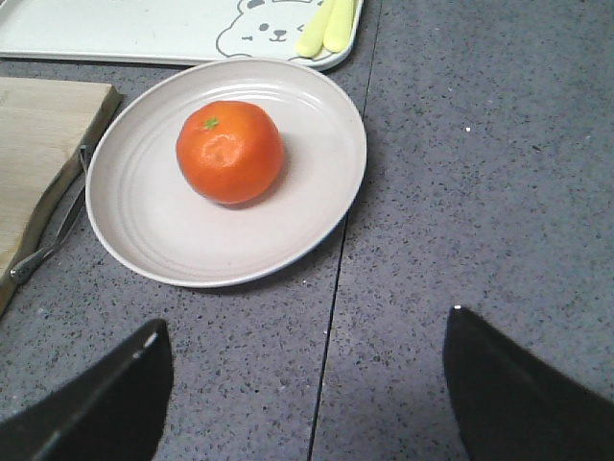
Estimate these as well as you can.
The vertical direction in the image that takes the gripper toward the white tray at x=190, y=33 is up.
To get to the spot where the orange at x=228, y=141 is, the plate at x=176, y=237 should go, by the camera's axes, 42mm to the right, 60mm up and 34mm back.
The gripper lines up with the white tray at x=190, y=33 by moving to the left.
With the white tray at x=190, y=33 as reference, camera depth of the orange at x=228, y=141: closer.
